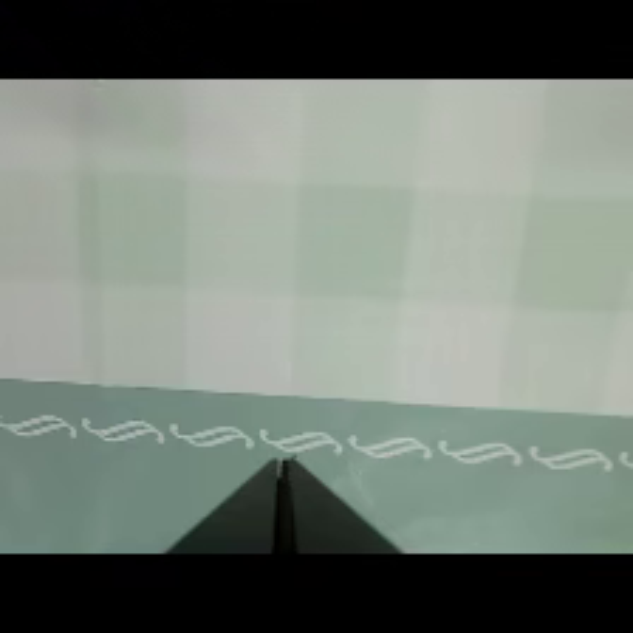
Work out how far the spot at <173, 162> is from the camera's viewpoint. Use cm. Approximately 24.3 centimeters
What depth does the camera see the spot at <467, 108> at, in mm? Approximately 233 millimeters
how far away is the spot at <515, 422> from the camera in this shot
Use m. Approximately 0.268 meters
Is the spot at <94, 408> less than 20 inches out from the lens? Yes
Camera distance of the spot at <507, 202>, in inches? Approximately 9.6 inches
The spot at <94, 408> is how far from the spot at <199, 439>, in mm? Approximately 46 millimeters
